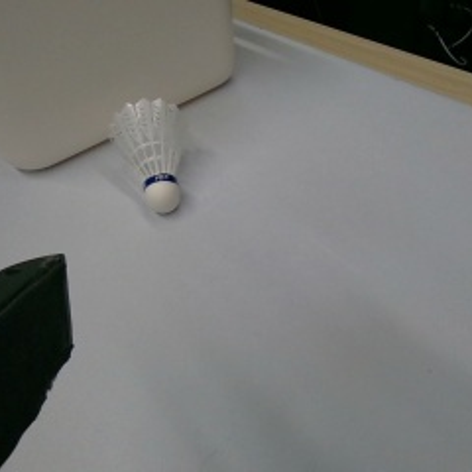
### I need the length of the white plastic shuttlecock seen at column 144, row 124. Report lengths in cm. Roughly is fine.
About 8 centimeters

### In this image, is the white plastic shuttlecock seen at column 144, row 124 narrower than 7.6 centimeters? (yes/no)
Yes

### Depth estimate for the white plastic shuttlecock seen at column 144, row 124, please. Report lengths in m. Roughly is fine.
About 0.31 meters

